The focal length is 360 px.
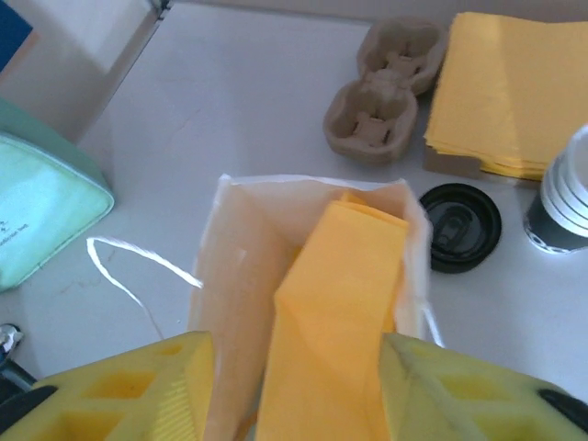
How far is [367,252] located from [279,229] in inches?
4.48

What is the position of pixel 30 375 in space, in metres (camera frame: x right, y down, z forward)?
(-0.380, 0.225, 0.519)

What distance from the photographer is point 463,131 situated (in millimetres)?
413

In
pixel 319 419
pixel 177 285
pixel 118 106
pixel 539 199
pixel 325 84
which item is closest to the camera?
pixel 319 419

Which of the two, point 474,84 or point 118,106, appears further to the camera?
point 118,106

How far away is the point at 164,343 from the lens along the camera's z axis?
0.272ft

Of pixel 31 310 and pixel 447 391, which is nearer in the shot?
pixel 447 391

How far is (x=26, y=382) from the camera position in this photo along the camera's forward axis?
510 millimetres

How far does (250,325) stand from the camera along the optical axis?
0.944ft

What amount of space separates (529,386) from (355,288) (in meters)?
0.16

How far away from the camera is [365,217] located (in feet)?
0.70

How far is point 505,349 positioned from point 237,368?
0.29 meters

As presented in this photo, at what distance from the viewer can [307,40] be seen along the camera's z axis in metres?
0.61

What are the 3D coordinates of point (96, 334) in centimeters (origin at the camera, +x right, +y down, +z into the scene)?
(-28.0, 16.4, 51.3)

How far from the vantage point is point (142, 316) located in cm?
50.5

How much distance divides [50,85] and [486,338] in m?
0.80

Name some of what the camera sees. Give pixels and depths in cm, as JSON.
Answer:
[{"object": "moulded pulp tray", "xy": [387, 86], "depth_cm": 45.2}, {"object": "glossy round black lid", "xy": [459, 228], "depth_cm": 39.0}, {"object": "thin white paper bag", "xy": [242, 267], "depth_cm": 26.5}, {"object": "folded yellow sheet", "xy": [335, 302], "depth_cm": 22.7}]

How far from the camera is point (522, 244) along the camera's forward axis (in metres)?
0.41
